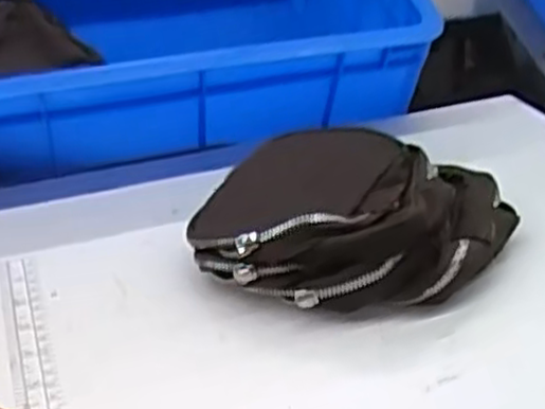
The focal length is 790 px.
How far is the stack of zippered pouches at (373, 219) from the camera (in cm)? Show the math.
Edge pixels: (224, 179), (485, 269)
Real span ≈ 17.0 cm
Span in pixels = sqrt((485 - 224)^2 + (269 - 179)^2) = 276 px
Distance = focal length * real span / span in pixels = 790 * 17.0 / 276 = 48.7 cm
